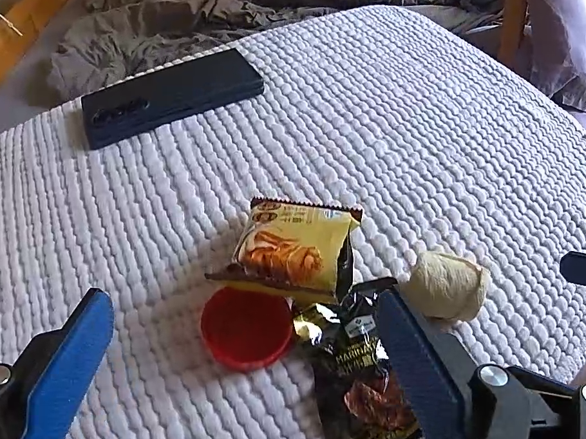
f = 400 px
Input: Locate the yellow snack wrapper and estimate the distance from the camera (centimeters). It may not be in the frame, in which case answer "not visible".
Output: column 293, row 252, 18.3cm
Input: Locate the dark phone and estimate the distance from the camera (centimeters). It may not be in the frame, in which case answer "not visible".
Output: column 172, row 94, 32.3cm
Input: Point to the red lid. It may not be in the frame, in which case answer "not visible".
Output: column 245, row 333
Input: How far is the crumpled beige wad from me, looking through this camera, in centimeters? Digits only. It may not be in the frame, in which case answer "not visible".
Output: 17.9
